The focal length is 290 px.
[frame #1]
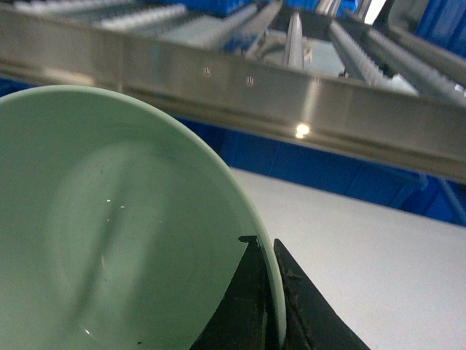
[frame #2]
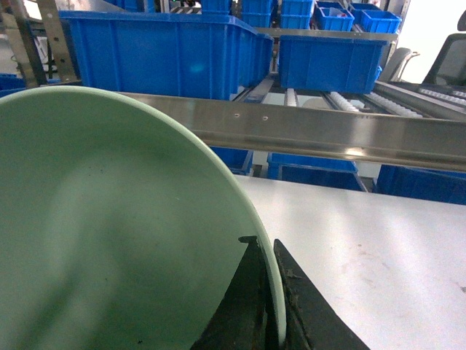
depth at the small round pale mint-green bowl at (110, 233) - 12.5 centimeters
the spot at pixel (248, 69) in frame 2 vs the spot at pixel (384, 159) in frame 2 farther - The spot at pixel (248, 69) in frame 2
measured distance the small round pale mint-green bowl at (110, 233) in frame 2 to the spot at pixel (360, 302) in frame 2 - 40.8 centimeters
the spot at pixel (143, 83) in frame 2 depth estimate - 60.4 centimeters
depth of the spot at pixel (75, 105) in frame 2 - 7.1 centimeters
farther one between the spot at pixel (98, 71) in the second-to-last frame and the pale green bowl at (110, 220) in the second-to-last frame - The spot at pixel (98, 71) in the second-to-last frame
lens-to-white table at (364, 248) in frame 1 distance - 41.4 centimeters
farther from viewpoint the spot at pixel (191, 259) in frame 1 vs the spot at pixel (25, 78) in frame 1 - The spot at pixel (25, 78) in frame 1
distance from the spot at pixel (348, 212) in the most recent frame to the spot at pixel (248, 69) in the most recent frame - 49.4 centimeters
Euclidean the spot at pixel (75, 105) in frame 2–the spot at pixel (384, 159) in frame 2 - 62.1 centimeters
